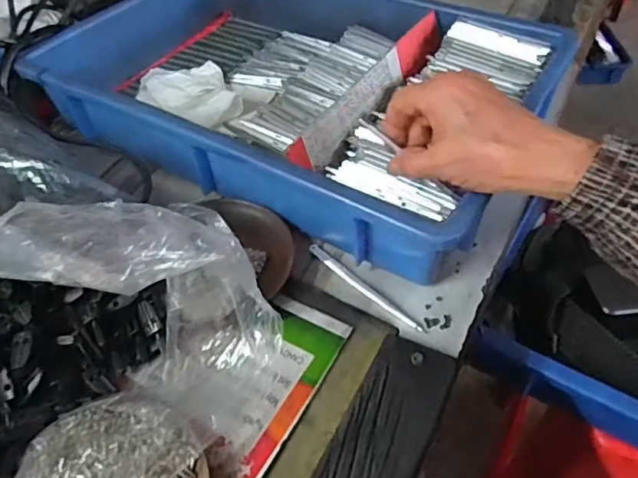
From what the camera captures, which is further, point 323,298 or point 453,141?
point 323,298

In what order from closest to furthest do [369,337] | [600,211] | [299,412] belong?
[600,211]
[299,412]
[369,337]

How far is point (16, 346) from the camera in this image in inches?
13.08

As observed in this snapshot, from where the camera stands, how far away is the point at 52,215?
275 mm

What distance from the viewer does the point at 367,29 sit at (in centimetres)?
56.3

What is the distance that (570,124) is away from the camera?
166.9cm

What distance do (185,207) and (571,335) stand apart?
1.096 feet

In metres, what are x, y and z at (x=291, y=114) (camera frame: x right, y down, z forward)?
(-0.025, -0.112, 0.487)

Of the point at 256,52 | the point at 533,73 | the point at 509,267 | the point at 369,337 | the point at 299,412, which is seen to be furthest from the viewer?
the point at 256,52

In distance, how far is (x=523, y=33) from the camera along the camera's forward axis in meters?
0.49

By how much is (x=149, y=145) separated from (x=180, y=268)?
0.21 meters

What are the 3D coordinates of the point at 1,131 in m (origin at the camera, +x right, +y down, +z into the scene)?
(-0.226, -0.077, 0.389)

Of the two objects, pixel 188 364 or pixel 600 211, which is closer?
pixel 600 211

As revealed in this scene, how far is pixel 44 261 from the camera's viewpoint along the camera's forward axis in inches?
11.35

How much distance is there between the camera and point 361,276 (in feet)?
1.33

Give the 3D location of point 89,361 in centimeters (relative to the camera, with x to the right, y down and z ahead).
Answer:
(-14.4, 7.6, 35.0)

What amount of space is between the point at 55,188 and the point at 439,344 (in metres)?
0.27

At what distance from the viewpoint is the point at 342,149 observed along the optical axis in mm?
437

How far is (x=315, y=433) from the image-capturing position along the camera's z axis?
0.33 m

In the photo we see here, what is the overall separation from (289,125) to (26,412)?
29.0cm

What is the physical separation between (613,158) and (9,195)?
366mm

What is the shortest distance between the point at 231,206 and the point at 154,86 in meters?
0.20

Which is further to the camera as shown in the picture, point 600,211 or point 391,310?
point 391,310
